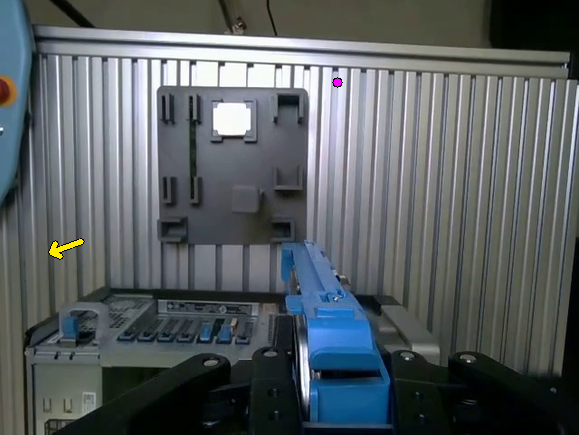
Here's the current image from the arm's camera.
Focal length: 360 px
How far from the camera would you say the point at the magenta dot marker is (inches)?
19.8 in

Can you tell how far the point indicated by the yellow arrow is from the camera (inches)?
19.8 in

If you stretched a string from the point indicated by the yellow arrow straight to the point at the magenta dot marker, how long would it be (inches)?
18.6 in

